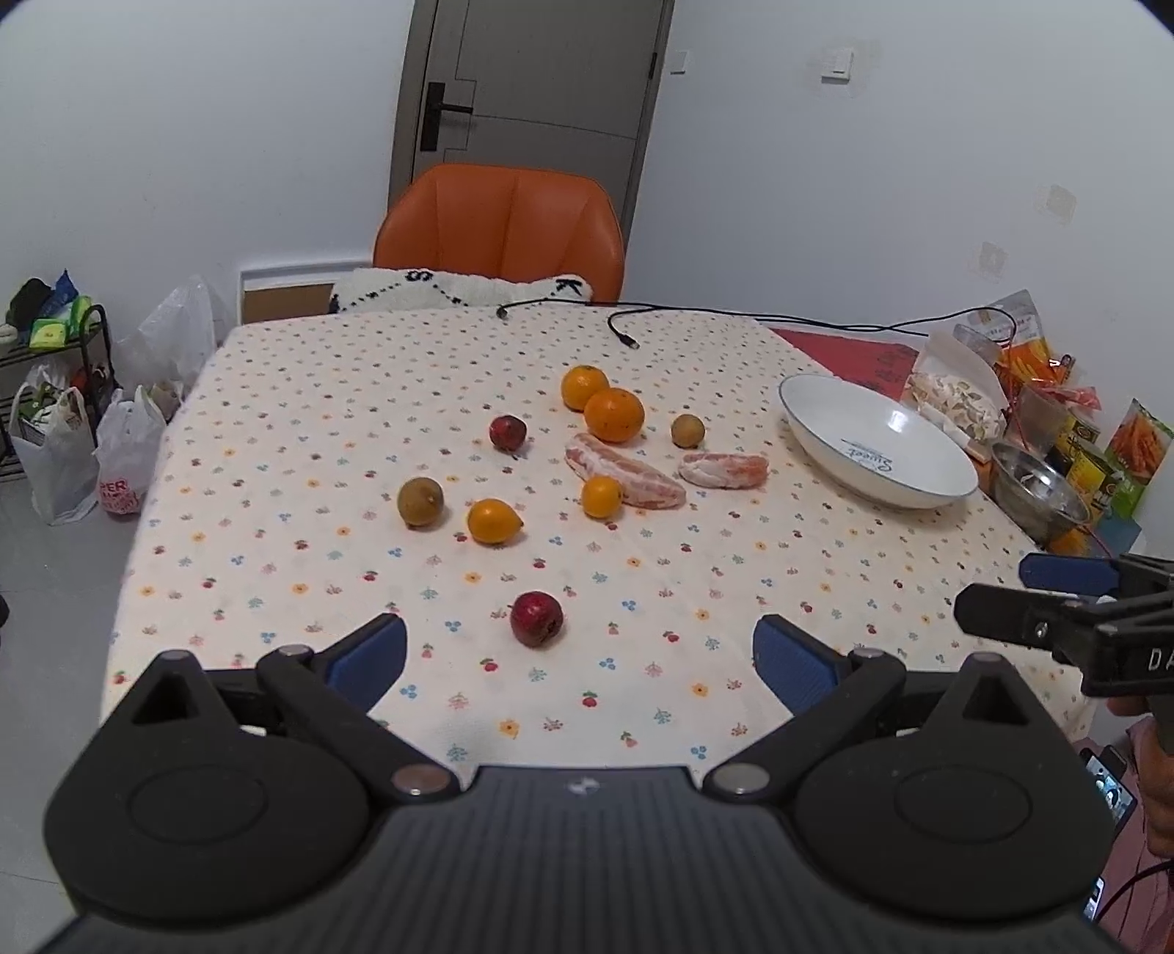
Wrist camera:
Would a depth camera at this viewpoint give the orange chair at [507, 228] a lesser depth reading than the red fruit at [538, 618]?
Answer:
No
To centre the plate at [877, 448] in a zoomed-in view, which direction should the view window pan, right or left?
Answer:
Right
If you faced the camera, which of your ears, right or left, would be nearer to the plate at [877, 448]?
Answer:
Left
